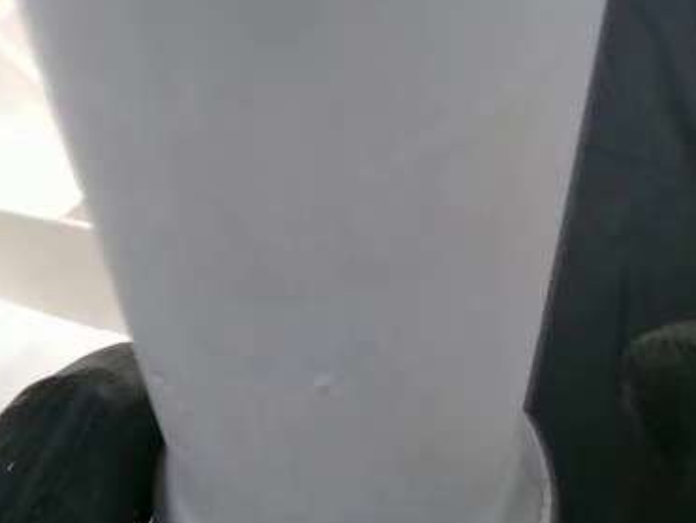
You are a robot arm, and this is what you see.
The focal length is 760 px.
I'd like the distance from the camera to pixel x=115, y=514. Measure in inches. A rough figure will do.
3 in
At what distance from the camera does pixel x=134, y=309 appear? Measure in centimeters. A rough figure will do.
6 cm
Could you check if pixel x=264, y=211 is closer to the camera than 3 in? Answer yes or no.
yes
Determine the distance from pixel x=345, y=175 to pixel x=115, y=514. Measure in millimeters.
42 mm
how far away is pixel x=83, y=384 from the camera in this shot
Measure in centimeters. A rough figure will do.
7 cm
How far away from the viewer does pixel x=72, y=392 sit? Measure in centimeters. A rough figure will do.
7 cm
